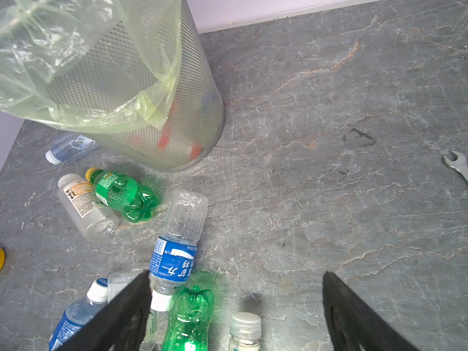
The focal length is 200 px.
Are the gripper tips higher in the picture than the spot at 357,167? No.
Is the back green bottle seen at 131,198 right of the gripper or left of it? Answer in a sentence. To line up with the back green bottle seen at 131,198, the gripper must shift left.
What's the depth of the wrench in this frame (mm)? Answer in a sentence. Along the camera's viewing axis, the wrench is 281 mm out.
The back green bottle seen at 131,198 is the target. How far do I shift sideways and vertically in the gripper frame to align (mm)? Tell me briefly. It's 174 mm left and 103 mm down.
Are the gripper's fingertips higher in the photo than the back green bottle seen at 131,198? No.
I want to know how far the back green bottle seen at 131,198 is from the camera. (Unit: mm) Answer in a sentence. Seen from the camera, the back green bottle seen at 131,198 lies at a depth of 337 mm.
